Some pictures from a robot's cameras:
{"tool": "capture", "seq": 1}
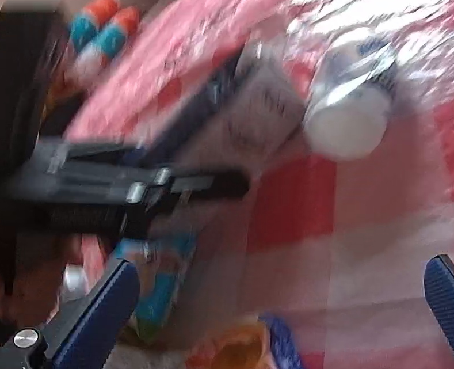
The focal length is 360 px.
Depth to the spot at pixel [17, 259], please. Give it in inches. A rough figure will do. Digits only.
7
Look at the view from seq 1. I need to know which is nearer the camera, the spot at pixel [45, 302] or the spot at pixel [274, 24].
spot at pixel [45, 302]
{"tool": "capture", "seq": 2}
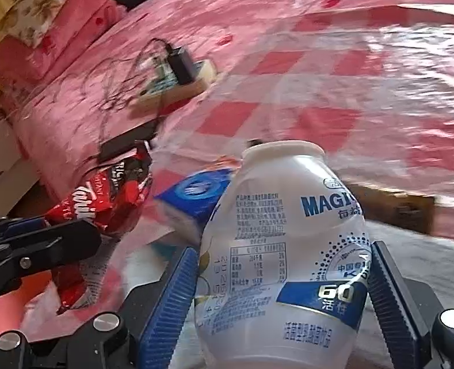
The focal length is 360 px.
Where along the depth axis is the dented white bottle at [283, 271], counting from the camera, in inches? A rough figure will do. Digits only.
4
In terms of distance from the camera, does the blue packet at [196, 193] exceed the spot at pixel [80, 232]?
Yes.
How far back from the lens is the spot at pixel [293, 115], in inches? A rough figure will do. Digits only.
13
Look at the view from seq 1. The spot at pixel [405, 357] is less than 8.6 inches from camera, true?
Yes.
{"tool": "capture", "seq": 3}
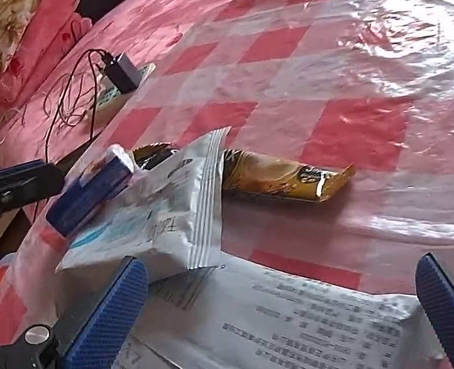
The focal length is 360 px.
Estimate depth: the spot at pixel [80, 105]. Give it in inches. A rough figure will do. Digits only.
33
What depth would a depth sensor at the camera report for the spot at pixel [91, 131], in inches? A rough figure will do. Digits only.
27
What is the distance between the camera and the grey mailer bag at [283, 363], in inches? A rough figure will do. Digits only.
4
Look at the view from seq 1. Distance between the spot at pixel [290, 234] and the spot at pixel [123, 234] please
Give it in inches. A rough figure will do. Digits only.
3
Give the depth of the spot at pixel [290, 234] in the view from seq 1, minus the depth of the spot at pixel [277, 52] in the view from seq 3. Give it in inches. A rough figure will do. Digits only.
-4
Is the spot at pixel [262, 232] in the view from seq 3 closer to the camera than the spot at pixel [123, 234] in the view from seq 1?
No.
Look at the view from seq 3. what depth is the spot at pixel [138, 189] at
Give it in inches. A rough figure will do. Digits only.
9
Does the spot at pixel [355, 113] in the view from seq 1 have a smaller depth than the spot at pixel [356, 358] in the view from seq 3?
No.
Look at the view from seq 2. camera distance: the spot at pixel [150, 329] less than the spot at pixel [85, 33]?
Yes.
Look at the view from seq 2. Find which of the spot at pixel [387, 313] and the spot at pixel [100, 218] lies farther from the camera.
spot at pixel [100, 218]
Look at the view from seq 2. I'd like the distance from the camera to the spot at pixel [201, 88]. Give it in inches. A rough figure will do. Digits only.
27
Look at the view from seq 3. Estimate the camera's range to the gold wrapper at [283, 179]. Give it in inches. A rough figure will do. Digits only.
7
